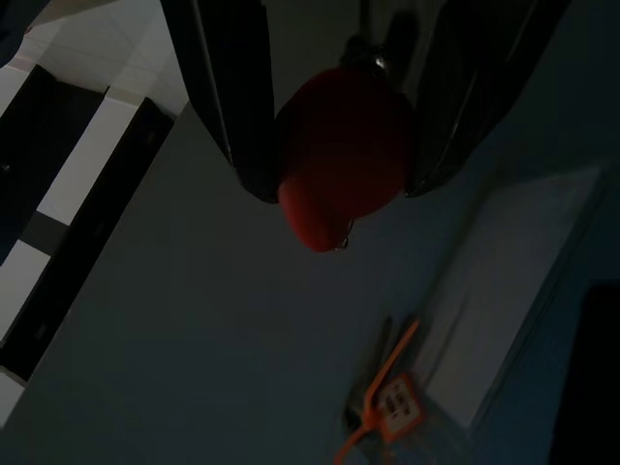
- What depth does the camera see pixel (471, 137) at?
- about 7.7 cm
- How far away does pixel (382, 187) sit from the point where this was shot?
- about 9.4 cm
- Judge whether pixel (403, 311) lies more than 50 cm away from the camera. Answer yes or no.
- no
- Pixel (306, 87) is how far from the camera?
- about 9.2 cm
- Taking depth into account, what's the distance between pixel (295, 202) and pixel (306, 87)?
- about 2.7 cm
